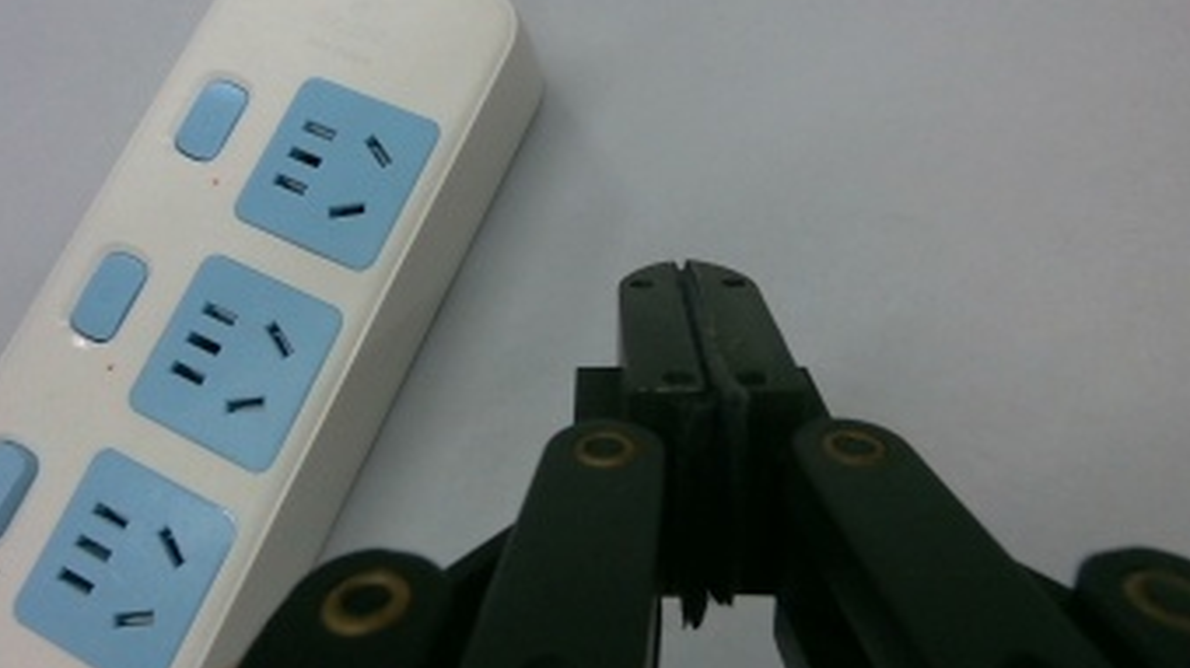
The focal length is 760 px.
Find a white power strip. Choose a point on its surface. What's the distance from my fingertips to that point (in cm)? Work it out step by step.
Where the fingertips would meet: pixel (688, 316), depth ≈ 11.2 cm
White power strip: pixel (208, 288), depth ≈ 15.2 cm
Forward = object depth − fingertip depth = 15.2 − 11.2 = 4.0 cm
Right of the fingertips ≈ -9.3 cm
Down from the fingertips ≈ -0.3 cm
Total distance = √(forward² + right² + down²) = √(4.0² + (-9.3)² + (-0.3)²) = 10.1 cm
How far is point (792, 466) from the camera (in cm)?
7.2
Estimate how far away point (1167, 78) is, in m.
0.173
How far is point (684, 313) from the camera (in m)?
0.103
